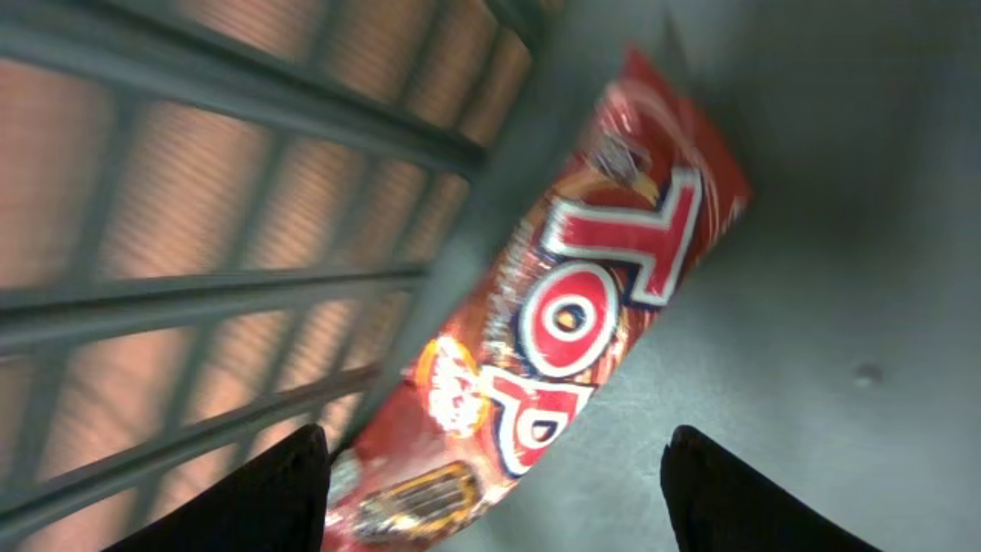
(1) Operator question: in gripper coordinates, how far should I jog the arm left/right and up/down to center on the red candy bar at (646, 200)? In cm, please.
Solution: 3.5 cm right and 3.9 cm up.
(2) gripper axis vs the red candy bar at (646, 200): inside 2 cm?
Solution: Nope.
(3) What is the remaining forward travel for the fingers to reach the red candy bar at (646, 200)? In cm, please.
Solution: 3.7 cm.
